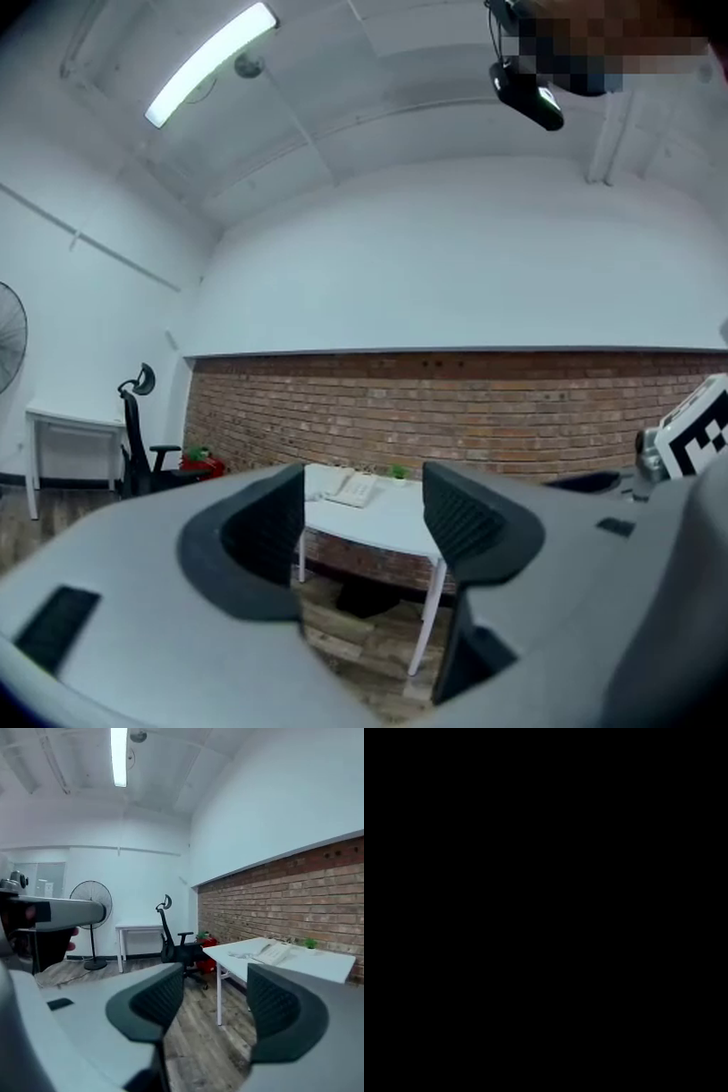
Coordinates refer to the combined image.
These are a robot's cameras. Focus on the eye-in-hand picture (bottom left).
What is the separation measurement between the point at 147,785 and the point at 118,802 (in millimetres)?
829

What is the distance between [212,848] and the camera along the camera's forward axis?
170.5 centimetres

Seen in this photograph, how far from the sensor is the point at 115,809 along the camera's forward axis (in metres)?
2.293

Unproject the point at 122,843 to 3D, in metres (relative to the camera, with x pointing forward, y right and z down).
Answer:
(2.391, -1.170, -1.235)

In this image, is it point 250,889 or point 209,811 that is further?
point 209,811

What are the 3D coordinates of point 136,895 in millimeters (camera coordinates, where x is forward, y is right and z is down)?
(2497, -841, -252)

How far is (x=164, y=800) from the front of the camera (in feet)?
7.478

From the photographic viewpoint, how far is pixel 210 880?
1.901 m

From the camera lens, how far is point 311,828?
18.19 inches

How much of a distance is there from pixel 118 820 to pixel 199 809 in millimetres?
1609

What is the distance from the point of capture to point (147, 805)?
2.400 metres

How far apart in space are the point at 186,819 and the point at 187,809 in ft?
0.767

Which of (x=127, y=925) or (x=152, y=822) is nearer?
(x=127, y=925)

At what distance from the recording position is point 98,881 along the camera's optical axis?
2325 millimetres

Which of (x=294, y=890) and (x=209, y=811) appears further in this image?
(x=209, y=811)

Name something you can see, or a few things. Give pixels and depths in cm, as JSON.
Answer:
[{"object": "telephone", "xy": [273, 952], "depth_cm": 61.1}]

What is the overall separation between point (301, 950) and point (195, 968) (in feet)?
5.191

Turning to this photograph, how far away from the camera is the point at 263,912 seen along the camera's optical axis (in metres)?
1.059
